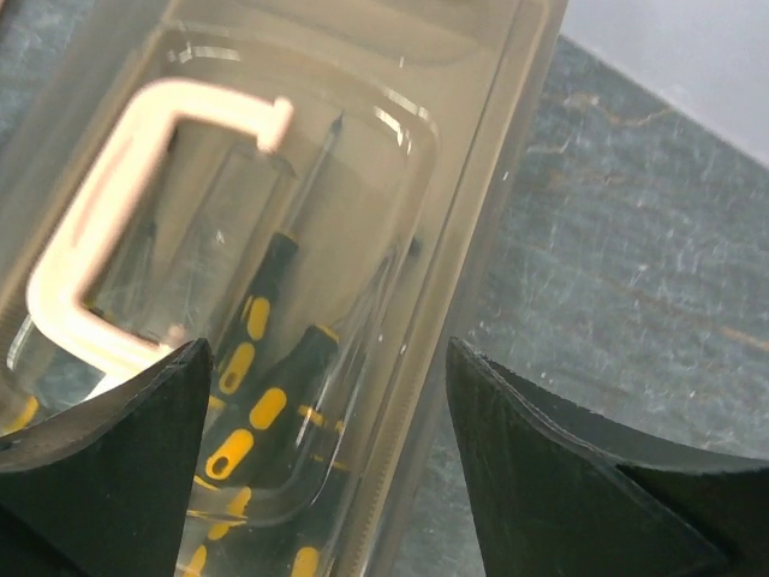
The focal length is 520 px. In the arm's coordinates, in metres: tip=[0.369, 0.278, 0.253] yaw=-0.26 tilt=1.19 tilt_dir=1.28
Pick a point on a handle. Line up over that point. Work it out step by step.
Handle: pixel (174, 99)
Going straight down, the gripper lands at: (305, 413)
Offset right in the picture ≈ -0.057 m
Offset up in the picture ≈ 0.103 m
Picture right, in the arm's axes = (cos(yaw), sin(yaw)) = (cos(-0.26), sin(-0.26)) = (0.966, -0.257)
Picture up, in the arm's axes = (-sin(yaw), cos(yaw)) = (0.257, 0.966)
Move = offset right × picture right + offset up × picture up = -0.057 × (0.966, -0.257) + 0.103 × (0.257, 0.966) = (-0.029, 0.114) m
Goal = tip + move = (0.369, 0.278) + (-0.029, 0.114) = (0.340, 0.392) m
Length of the move = √((-0.029)² + 0.114²) = 0.118 m
Already lined up (within 0.02 m)? 0.118 ≥ 0.02, so no
